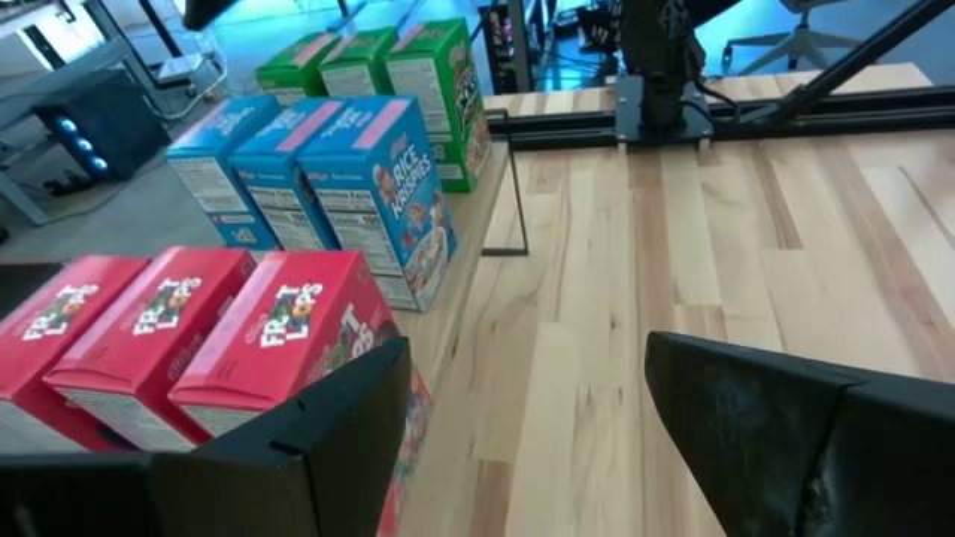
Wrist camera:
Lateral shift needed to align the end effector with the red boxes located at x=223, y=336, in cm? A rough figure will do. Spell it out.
Ten centimetres left
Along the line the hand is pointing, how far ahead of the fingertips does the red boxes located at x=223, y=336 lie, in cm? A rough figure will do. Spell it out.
Five centimetres
